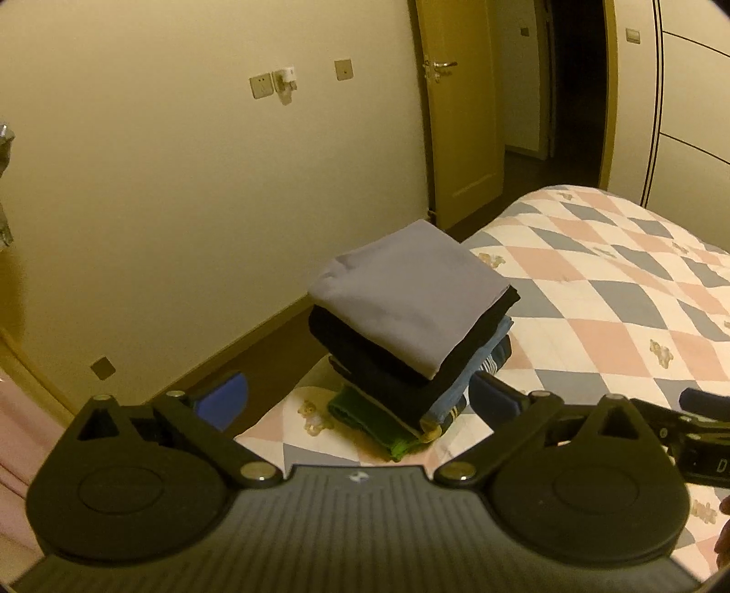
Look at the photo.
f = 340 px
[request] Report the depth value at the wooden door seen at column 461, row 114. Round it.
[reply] 167 cm.
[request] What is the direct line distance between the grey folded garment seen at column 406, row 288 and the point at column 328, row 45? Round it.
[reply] 122 cm.
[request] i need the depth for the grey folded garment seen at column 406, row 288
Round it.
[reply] 44 cm.
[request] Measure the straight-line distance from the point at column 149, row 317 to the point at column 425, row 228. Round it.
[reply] 109 cm.
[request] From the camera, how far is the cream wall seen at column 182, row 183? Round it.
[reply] 101 cm.
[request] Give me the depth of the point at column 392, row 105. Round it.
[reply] 147 cm.
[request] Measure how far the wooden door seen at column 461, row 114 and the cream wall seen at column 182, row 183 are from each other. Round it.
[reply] 148 cm.
